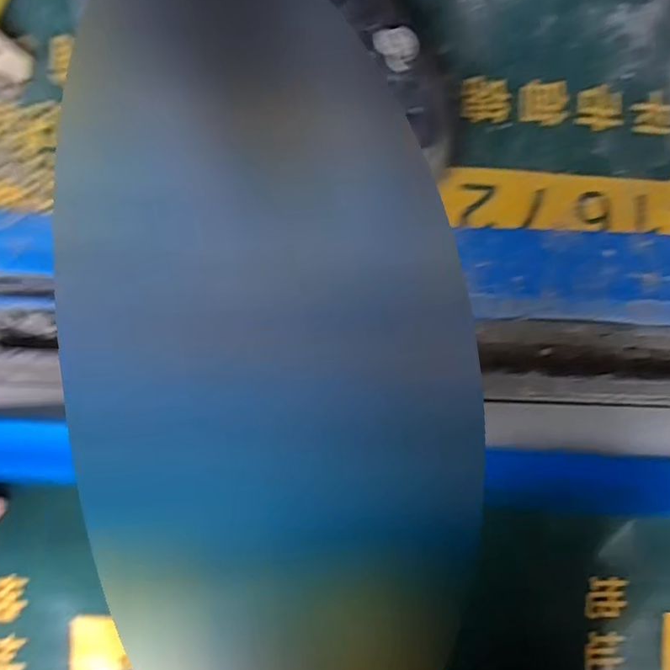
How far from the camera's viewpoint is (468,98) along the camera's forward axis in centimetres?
45.4

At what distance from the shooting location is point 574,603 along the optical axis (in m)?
0.49

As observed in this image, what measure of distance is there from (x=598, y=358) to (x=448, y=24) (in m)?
0.29

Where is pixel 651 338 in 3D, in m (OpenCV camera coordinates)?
(0.270, 0.005, 0.452)

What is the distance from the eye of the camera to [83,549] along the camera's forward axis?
0.46 metres

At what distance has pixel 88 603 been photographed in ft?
1.49

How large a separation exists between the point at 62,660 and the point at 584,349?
1.589ft

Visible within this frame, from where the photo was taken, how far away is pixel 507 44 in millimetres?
455

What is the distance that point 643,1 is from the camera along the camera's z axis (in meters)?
0.45

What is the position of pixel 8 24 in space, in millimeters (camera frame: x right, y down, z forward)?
(-227, -218, 447)

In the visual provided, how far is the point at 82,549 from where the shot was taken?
1.517ft

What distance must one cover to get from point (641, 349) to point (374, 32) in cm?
32.1

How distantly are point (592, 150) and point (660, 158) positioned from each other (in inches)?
2.24

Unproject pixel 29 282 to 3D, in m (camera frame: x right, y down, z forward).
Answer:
(-0.223, -0.036, 0.450)

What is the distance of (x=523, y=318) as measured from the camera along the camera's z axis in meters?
0.45

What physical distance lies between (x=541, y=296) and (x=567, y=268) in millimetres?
32

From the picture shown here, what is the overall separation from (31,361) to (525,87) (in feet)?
1.45

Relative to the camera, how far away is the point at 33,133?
45.1 centimetres
